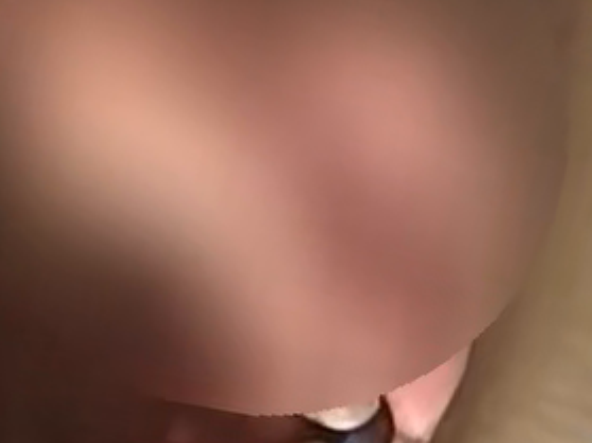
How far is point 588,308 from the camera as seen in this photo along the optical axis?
0.31 metres

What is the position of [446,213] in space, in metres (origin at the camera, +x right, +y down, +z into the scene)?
(0.029, -0.002, 0.268)

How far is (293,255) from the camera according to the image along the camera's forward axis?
27.0cm

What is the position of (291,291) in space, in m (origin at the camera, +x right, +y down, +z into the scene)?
(-0.001, 0.013, 0.269)

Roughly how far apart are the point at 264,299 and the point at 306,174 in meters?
0.03

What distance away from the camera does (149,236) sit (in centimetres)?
27.3

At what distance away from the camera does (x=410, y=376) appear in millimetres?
263

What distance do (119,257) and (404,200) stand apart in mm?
55

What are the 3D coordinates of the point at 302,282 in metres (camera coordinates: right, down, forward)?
(0.001, 0.012, 0.269)

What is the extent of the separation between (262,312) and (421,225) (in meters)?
0.03

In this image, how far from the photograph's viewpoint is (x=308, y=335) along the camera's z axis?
267mm

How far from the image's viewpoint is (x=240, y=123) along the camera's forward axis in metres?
0.27

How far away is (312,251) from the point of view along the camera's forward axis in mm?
270

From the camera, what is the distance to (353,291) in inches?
10.55

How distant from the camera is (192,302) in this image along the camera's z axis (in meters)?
0.27
